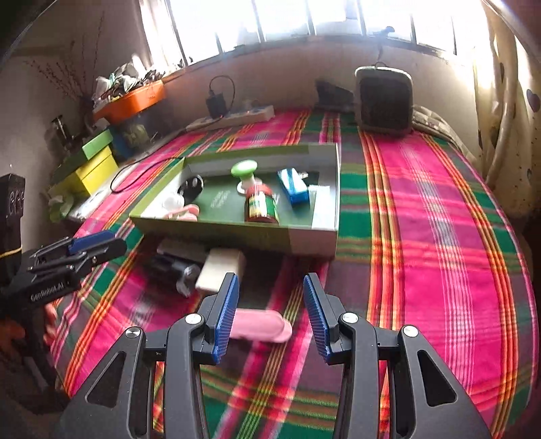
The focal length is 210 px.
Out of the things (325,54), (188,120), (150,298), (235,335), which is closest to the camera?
(235,335)

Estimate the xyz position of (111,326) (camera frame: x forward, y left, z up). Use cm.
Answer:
(15.3, 16.7, -10.5)

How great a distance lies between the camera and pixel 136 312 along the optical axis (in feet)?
0.535

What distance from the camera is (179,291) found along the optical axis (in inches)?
6.44

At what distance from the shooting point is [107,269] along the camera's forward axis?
8.43 inches

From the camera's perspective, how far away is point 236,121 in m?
0.492

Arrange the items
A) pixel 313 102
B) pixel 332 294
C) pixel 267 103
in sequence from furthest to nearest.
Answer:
1. pixel 267 103
2. pixel 313 102
3. pixel 332 294

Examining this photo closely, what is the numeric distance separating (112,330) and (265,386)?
166 millimetres

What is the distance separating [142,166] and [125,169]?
0.109m

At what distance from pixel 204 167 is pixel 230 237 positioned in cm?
18.3

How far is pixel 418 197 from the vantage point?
0.653 feet

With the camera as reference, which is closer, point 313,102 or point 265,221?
point 265,221

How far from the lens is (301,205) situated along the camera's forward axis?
0.729 feet

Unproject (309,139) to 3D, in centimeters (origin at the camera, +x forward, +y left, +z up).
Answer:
(34.4, -7.3, 15.5)

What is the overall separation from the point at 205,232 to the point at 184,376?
5.98 inches

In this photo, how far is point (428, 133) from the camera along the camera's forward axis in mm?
319

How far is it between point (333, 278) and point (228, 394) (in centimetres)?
12.1

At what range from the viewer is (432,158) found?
253 mm

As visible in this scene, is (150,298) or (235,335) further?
(150,298)

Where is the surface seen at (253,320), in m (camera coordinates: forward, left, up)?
(0.122, 0.010, -0.059)

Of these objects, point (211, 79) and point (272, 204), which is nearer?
point (272, 204)

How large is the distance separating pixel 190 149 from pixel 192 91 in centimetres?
30.3

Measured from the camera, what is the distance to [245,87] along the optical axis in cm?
51.4
